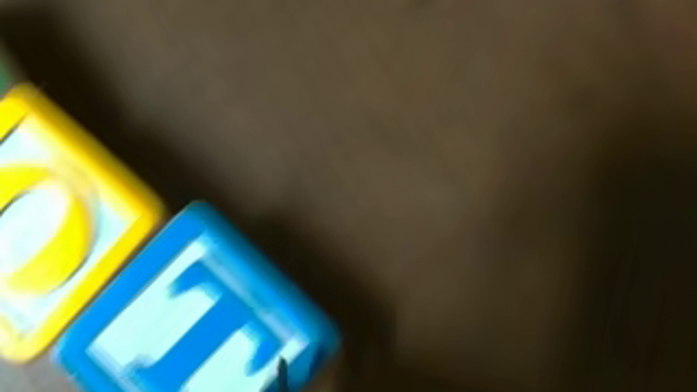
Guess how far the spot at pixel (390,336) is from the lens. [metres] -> 0.134
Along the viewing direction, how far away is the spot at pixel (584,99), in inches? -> 5.7
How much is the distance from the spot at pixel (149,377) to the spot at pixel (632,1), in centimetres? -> 11.8
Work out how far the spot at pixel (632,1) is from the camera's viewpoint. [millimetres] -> 150
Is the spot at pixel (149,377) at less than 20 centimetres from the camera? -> Yes.
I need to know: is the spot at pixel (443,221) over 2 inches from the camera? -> Yes.
